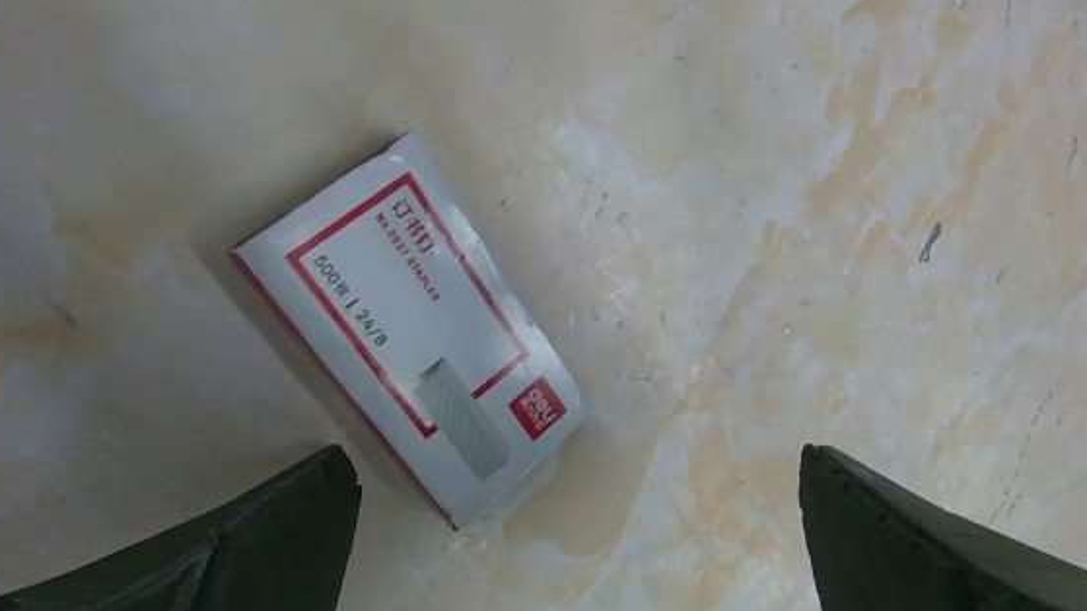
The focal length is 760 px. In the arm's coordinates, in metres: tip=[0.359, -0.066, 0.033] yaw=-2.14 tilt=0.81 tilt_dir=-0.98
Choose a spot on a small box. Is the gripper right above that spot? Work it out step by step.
Small box: at (380, 275)
Going straight down, the gripper lands at: (558, 453)
Offset right in the picture ≈ -0.035 m
Offset up in the picture ≈ 0.038 m
Picture right, in the arm's axes = (cos(yaw), sin(yaw)) = (cos(-2.14), sin(-2.14)) = (-0.539, -0.842)
Picture up, in the arm's axes = (-sin(yaw), cos(yaw)) = (0.842, -0.539)
Move = offset right × picture right + offset up × picture up = -0.035 × (-0.539, -0.842) + 0.038 × (0.842, -0.539) = (0.051, 0.009) m
Goal = tip + move = (0.359, -0.066) + (0.051, 0.009) = (0.410, -0.057) m
Length of the move = √(0.051² + 0.009²) = 0.052 m
Lined up (within 0.02 m)? 0.052 ≥ 0.02, so no
